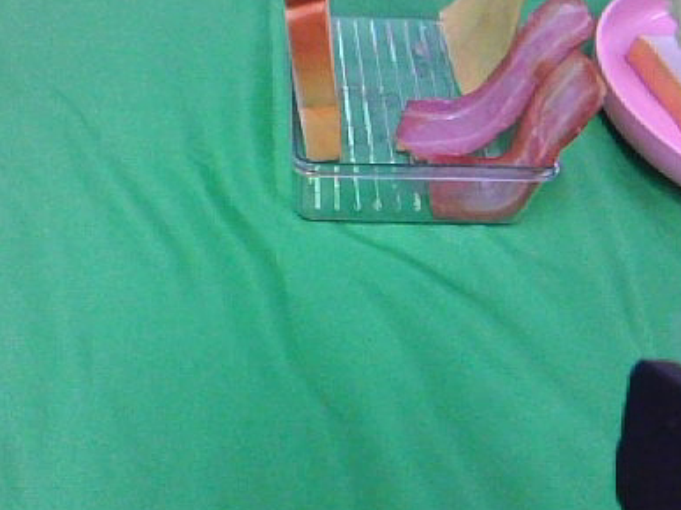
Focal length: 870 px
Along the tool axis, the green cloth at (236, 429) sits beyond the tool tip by 22 cm.
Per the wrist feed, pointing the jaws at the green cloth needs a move down.
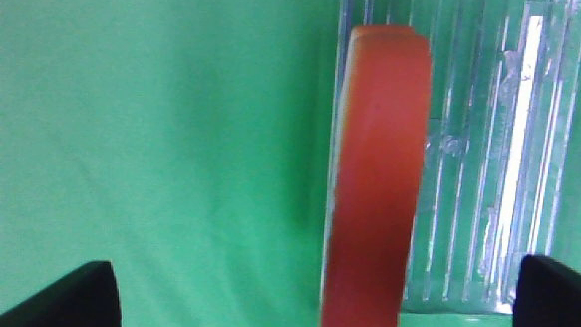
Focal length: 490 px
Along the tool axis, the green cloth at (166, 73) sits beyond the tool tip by 13 cm.
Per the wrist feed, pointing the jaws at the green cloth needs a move up.
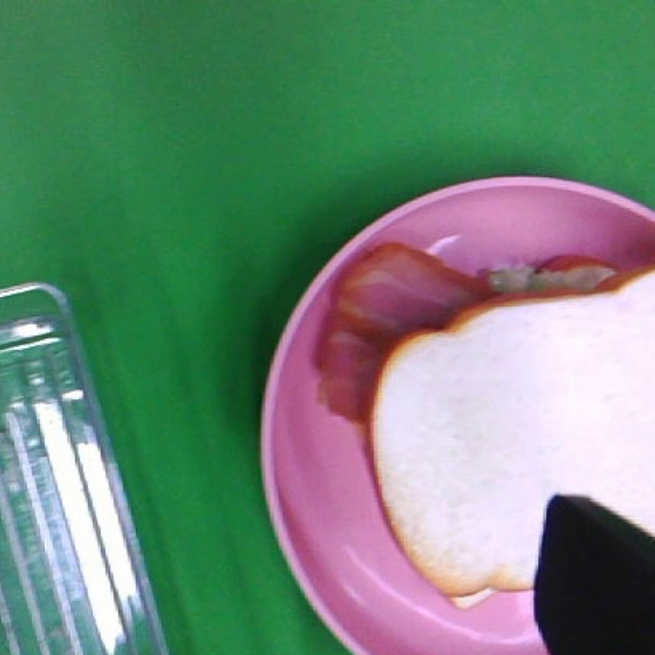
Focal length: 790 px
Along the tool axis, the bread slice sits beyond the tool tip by 15 cm.
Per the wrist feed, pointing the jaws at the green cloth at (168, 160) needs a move up.
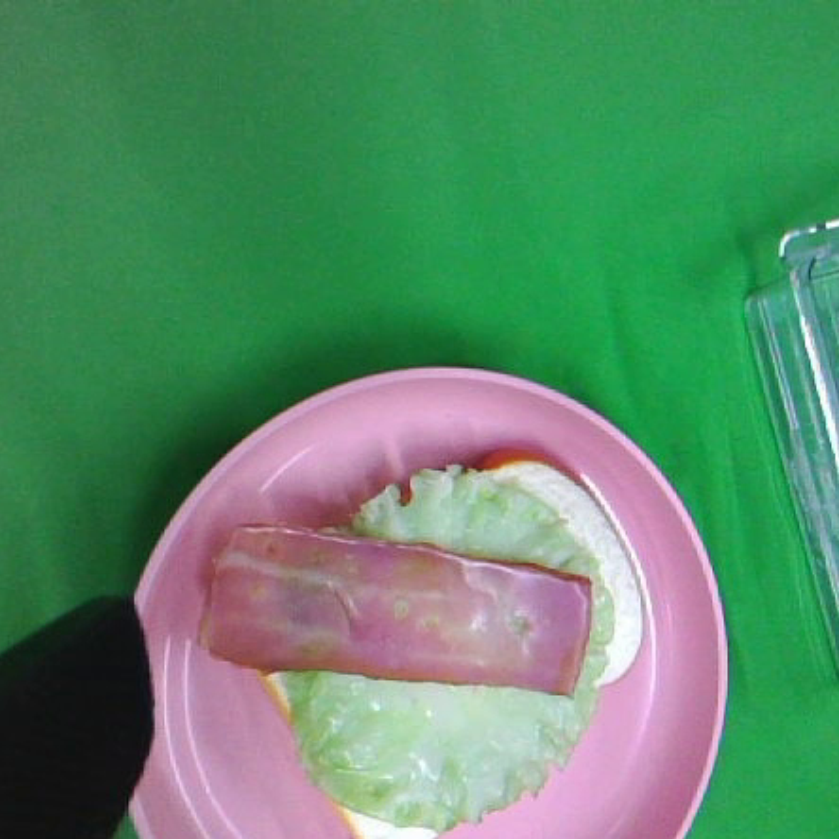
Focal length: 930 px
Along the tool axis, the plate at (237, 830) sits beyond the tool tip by 14 cm.
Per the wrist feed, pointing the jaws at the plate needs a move down.
